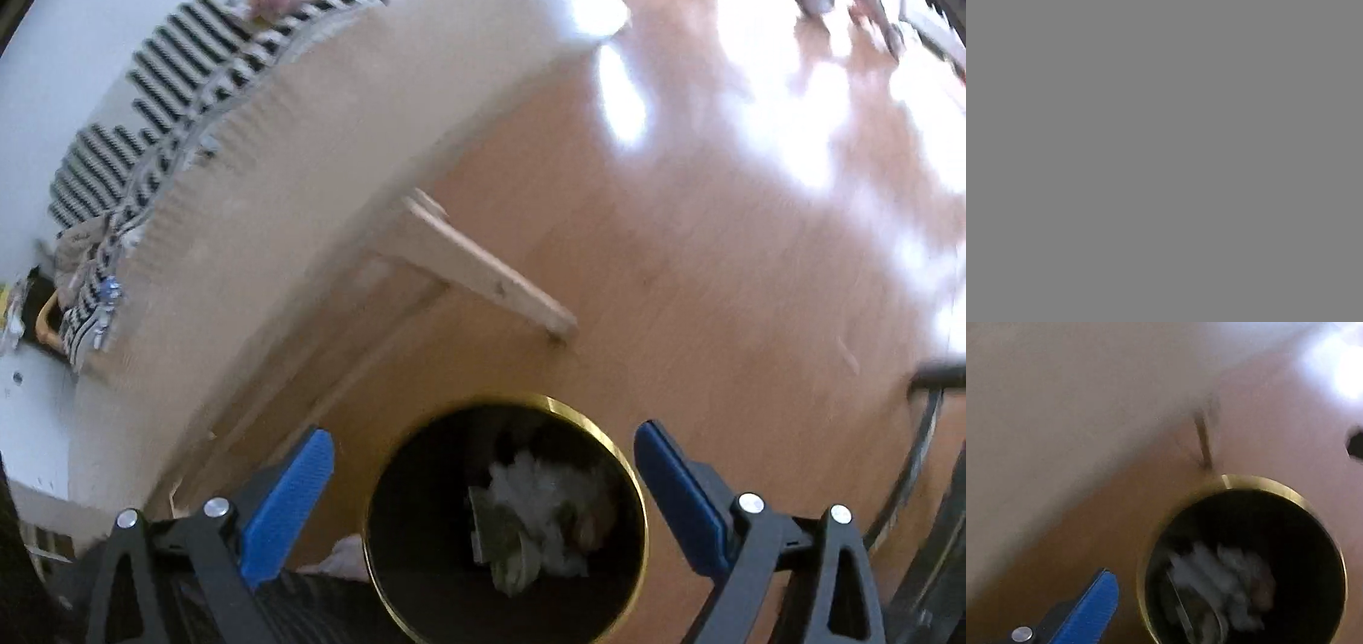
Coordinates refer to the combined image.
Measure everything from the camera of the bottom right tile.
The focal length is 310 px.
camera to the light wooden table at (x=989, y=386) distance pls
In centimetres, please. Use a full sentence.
The depth of the light wooden table at (x=989, y=386) is 16.1 centimetres.
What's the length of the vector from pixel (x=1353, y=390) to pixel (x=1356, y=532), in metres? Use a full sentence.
The straight-line distance between pixel (x=1353, y=390) and pixel (x=1356, y=532) is 0.531 metres.
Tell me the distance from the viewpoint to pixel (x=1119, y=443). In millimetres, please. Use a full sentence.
The range from the camera to pixel (x=1119, y=443) is 150 millimetres.
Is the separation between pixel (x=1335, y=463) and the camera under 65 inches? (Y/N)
Y
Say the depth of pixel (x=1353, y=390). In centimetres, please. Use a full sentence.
In this image, the depth of pixel (x=1353, y=390) is roughly 88.3 centimetres.
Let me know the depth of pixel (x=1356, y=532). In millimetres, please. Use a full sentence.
Pixel (x=1356, y=532) lies at roughly 685 millimetres from the camera.
